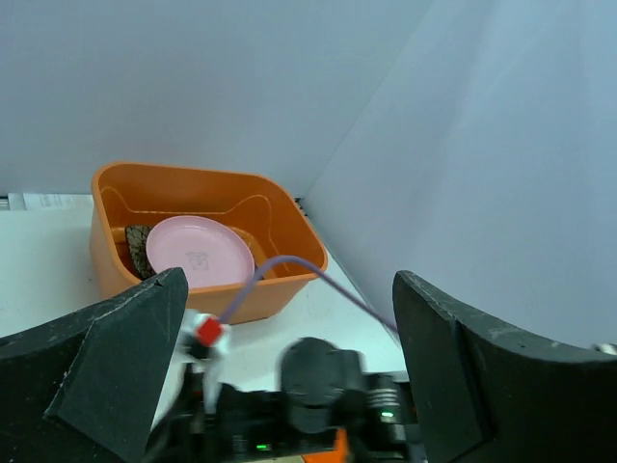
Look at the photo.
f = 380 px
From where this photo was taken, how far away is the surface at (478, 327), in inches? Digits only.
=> 3.4
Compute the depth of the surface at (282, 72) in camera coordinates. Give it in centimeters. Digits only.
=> 77.7
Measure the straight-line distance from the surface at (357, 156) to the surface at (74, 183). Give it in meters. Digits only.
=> 0.663
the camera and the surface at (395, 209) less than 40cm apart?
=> no
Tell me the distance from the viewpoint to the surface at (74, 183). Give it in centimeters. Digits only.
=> 72.1
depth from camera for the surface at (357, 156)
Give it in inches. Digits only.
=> 39.9
